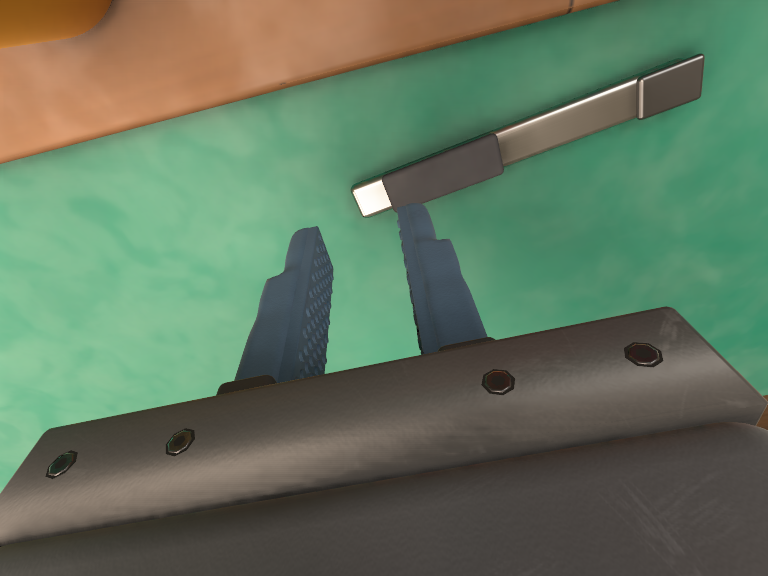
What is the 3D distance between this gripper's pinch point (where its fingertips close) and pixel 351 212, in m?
0.040

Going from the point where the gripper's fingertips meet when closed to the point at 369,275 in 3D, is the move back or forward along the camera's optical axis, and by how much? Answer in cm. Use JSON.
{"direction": "forward", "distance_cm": 5.7}

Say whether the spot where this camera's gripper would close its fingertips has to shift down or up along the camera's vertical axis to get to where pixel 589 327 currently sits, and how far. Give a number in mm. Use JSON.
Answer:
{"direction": "down", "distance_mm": 25}

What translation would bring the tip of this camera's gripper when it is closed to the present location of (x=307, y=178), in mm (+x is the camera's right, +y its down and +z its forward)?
(-26, -30, 25)

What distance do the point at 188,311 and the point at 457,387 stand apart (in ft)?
0.637

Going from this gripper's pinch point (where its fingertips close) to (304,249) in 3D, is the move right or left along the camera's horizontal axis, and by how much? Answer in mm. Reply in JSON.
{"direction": "left", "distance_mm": 19}

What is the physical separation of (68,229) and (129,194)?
0.121 feet

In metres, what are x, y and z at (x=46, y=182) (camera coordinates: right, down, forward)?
(-0.144, -0.045, 0.172)

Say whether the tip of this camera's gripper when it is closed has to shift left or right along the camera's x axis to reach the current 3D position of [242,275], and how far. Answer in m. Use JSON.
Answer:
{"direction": "left", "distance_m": 0.064}

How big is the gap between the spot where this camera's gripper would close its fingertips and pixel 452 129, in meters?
0.062

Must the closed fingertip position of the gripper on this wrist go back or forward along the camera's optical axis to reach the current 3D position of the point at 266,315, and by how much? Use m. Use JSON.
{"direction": "back", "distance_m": 0.043}

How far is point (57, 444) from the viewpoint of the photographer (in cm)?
6.9

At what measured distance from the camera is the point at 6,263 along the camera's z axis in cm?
19.3

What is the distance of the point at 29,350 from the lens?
8.90 inches

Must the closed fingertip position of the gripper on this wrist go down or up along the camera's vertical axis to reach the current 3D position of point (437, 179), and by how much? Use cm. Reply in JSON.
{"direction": "up", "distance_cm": 2.7}

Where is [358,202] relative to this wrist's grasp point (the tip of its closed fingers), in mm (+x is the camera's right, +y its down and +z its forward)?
(-4, -20, 27)

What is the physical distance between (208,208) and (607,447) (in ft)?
0.589

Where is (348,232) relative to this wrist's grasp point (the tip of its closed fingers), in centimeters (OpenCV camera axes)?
(-0.9, -0.8, 4.2)

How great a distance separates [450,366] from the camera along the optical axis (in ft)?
0.209

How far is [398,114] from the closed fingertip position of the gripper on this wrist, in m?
0.055
